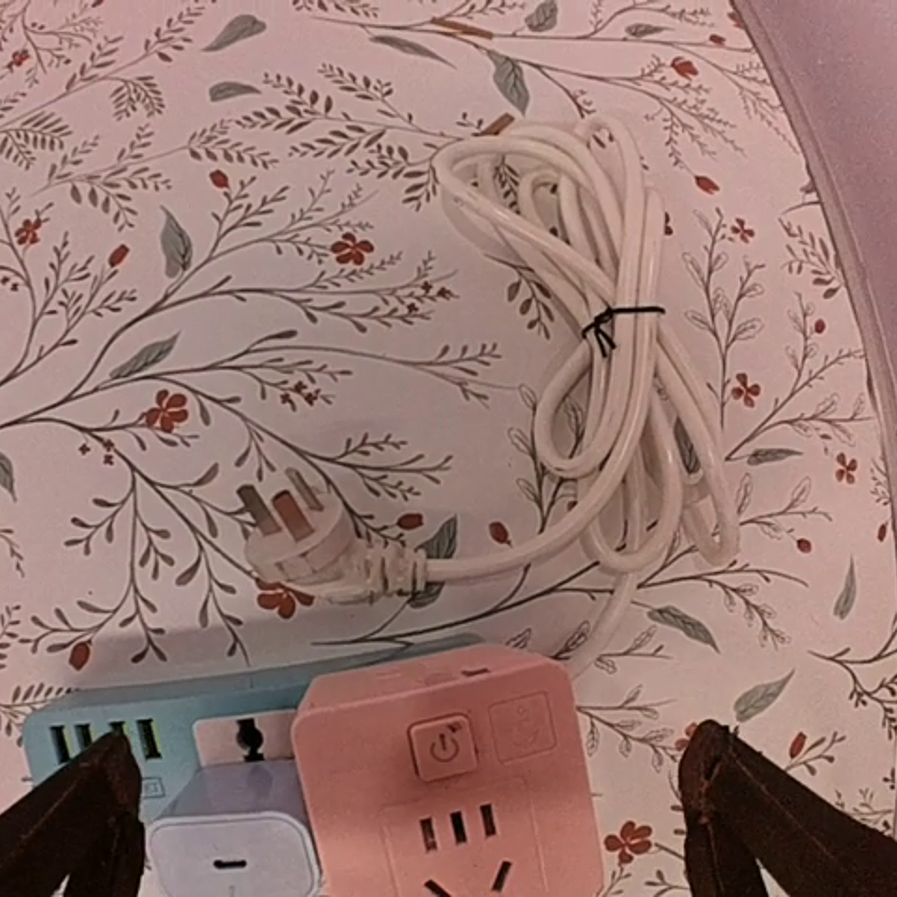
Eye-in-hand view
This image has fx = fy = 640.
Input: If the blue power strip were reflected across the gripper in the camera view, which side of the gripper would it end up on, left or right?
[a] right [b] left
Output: [a] right
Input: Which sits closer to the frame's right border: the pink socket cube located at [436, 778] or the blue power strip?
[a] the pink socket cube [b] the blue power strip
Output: [a] the pink socket cube
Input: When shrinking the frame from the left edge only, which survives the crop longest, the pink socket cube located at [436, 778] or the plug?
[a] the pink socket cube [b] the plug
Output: [a] the pink socket cube
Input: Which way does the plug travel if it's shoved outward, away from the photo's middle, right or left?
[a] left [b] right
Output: [a] left
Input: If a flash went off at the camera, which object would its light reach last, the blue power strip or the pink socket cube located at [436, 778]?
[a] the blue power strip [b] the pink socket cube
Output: [a] the blue power strip
